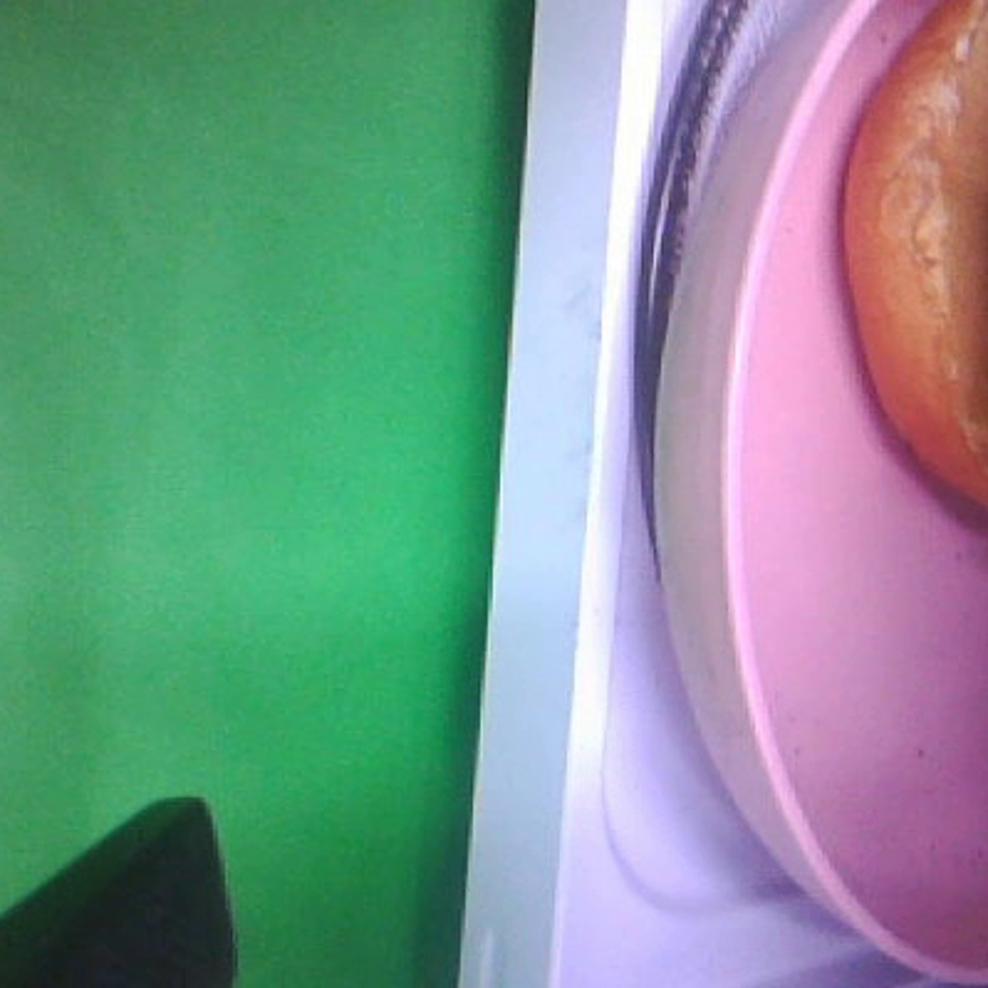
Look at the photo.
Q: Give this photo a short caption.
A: Pink dish beside a green surface
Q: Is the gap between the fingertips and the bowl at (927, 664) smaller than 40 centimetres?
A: yes
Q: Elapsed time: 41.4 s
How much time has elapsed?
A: The elapsed time is 41.4 seconds.
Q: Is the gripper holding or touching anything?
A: The gripper doesn't appear to be holding anything in this view.
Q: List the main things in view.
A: green surface, pale strip, pink dish, orange-brown rounded object, dark pointed tip
